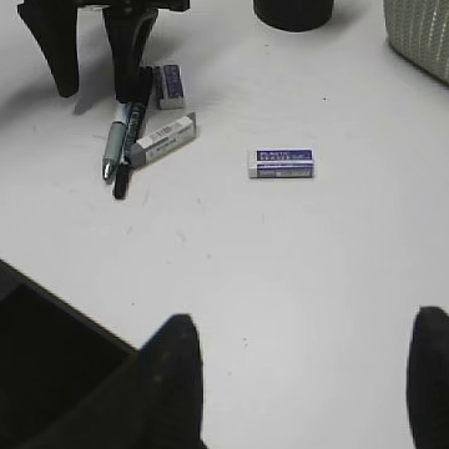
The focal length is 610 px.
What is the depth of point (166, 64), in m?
0.52
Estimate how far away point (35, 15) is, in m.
0.42
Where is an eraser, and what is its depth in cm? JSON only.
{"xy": [266, 164], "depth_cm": 44.3}
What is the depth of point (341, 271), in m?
0.40
